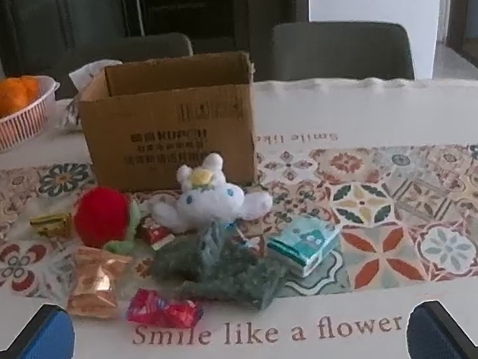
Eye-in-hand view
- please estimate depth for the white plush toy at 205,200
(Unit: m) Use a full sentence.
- Looking through the camera, the white plush toy at 205,200 is about 0.486 meters away.
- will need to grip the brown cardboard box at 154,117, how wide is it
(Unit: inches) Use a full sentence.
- Side to side, the width of the brown cardboard box at 154,117 is about 9.0 inches.
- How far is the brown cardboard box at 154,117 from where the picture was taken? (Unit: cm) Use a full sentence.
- From where the picture was taken, the brown cardboard box at 154,117 is about 51.2 centimeters away.
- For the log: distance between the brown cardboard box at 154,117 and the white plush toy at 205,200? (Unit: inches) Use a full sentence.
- As the crow flies, the brown cardboard box at 154,117 to the white plush toy at 205,200 is 5.1 inches.
